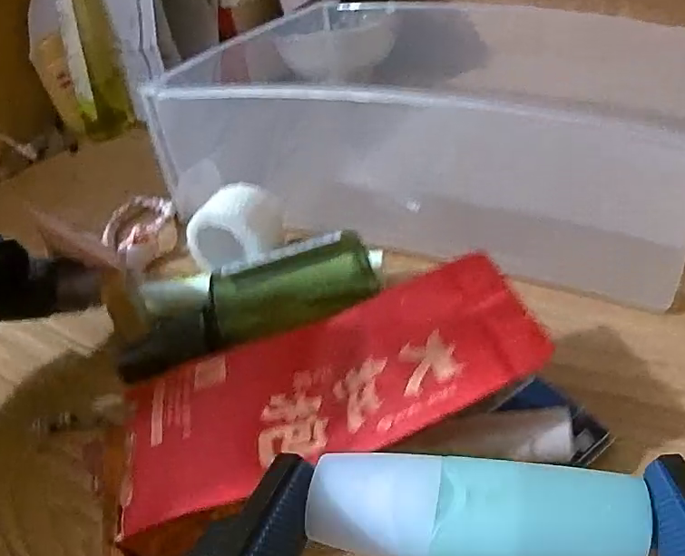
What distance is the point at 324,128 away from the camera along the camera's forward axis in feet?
0.716

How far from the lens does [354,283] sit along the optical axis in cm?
17.3

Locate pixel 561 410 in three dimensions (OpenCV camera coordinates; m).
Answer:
(0.059, 0.036, 0.143)

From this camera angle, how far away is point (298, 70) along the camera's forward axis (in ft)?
1.155

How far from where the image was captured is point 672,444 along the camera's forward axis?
14.2 centimetres

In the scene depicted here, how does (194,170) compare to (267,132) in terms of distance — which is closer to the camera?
(267,132)

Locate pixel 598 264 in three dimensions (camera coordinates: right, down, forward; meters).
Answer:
(0.092, -0.006, 0.189)

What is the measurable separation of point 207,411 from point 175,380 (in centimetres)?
2.0

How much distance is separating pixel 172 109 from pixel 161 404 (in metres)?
0.156

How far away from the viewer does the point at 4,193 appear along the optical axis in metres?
0.427

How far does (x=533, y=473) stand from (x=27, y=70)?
0.609 meters

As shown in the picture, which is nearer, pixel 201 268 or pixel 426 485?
pixel 426 485

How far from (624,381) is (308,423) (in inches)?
4.12

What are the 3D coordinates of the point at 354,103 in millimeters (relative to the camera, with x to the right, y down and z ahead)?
(2, -64, 202)

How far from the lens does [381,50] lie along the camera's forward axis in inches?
13.90

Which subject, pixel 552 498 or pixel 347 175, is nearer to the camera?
pixel 552 498

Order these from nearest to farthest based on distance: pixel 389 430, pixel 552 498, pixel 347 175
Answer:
1. pixel 552 498
2. pixel 389 430
3. pixel 347 175

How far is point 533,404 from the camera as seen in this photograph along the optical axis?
0.502 feet

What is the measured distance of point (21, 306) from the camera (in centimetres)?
19.1

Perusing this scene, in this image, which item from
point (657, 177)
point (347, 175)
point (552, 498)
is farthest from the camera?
point (347, 175)

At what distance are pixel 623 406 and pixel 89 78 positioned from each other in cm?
46.2

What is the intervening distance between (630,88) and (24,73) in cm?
56.2

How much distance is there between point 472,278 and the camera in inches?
6.12
